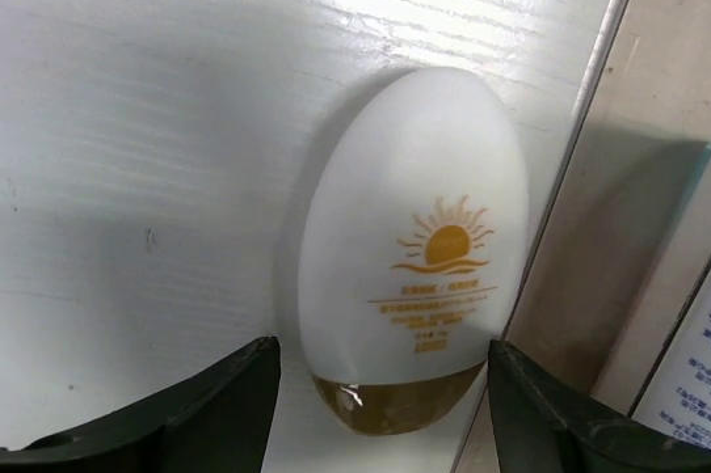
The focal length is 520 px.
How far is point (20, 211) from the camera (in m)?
0.12
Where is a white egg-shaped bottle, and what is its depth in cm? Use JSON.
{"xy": [409, 254], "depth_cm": 12.4}
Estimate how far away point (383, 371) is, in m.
0.14
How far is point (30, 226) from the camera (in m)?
0.12
